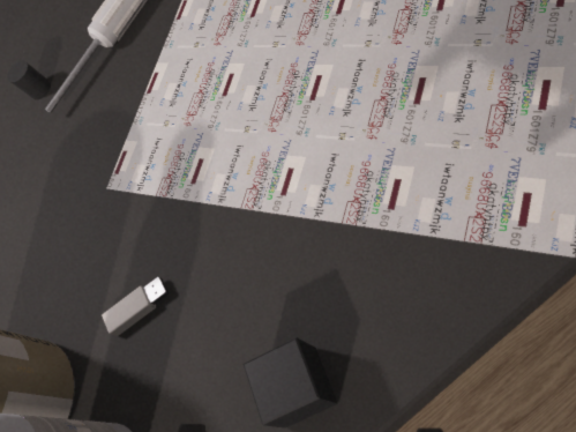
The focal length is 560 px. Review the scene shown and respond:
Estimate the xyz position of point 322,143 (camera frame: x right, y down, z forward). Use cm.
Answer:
(2.1, -4.4, 34.0)

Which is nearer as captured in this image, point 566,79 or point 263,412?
point 263,412

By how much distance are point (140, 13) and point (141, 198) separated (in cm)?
17.3

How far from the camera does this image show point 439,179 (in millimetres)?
304

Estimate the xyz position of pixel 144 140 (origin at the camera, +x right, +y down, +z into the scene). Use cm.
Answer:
(-10.3, -5.4, 39.7)

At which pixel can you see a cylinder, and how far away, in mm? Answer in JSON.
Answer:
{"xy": [29, 80], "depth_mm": 442}

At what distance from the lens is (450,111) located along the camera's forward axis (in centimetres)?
31.7

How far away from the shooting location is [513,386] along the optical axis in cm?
105.9

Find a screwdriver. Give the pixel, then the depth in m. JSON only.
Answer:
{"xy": [114, 15], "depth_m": 0.434}

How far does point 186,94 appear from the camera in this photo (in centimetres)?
39.9

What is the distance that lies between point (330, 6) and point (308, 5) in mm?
17

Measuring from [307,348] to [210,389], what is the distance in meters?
0.068

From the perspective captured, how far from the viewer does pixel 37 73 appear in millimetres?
450

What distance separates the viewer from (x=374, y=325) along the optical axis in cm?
28.7

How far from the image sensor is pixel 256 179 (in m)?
0.348

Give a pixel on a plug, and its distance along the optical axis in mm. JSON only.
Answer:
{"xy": [134, 306], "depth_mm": 335}

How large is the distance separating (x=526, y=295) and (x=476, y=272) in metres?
0.025

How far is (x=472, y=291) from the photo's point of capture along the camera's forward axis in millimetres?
275
